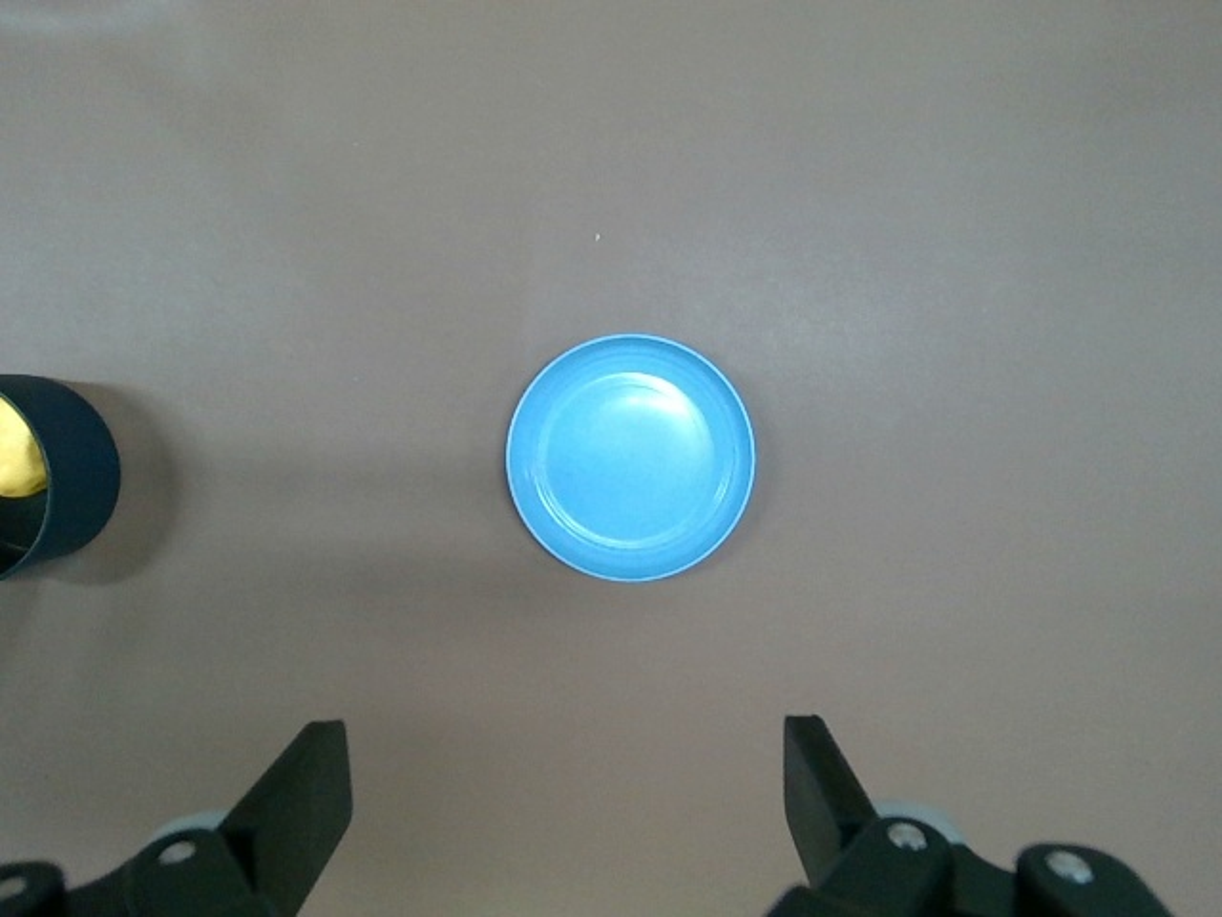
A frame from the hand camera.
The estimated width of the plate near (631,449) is 19.6 centimeters.
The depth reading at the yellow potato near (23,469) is 58.8 centimeters.
